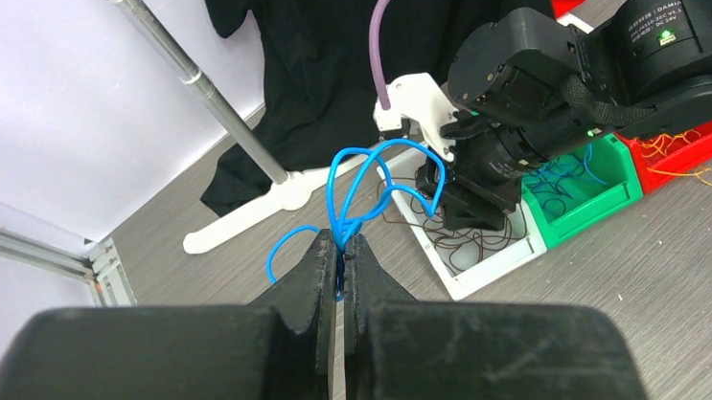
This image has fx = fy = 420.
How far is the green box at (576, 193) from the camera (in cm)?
44.6
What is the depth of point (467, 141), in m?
0.347
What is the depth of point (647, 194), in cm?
48.2
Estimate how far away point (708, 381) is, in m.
0.393
